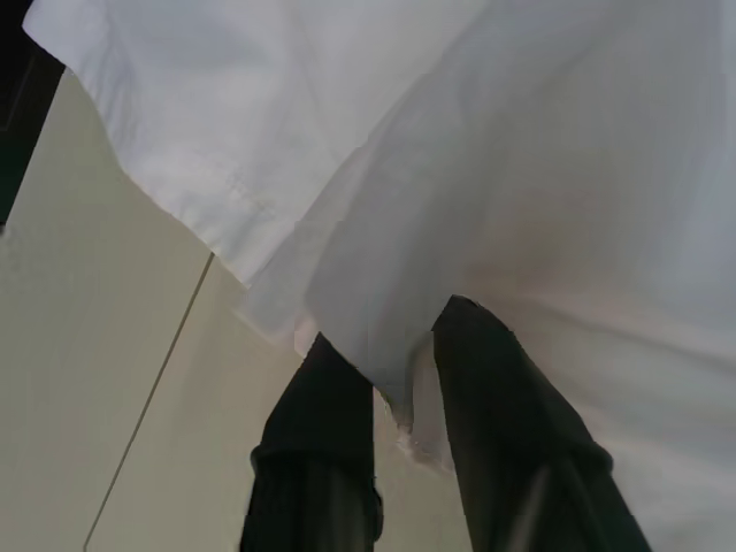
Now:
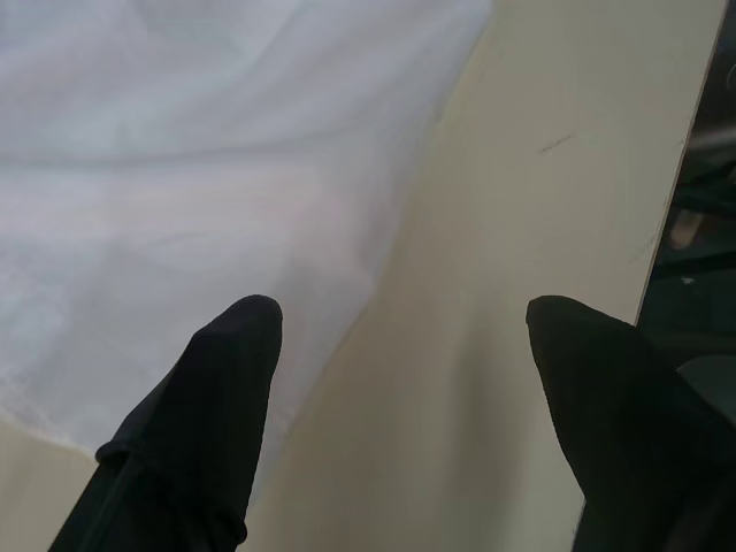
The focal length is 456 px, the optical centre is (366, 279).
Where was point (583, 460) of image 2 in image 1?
on the gripper
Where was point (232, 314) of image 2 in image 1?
on the gripper
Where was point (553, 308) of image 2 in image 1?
on the gripper
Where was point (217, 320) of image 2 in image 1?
on the gripper
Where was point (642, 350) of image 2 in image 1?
on the gripper
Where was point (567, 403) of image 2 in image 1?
on the gripper
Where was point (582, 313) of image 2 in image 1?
on the gripper
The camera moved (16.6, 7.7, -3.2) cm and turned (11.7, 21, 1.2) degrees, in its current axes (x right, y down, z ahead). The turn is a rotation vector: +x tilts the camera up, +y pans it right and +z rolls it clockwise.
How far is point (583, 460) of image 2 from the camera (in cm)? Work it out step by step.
Match in image 1: it moves with the camera, so can't triangulate
Depth: about 7.4 cm
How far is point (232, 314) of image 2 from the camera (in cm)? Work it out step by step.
Match in image 1: it moves with the camera, so can't triangulate
Depth: about 8.9 cm
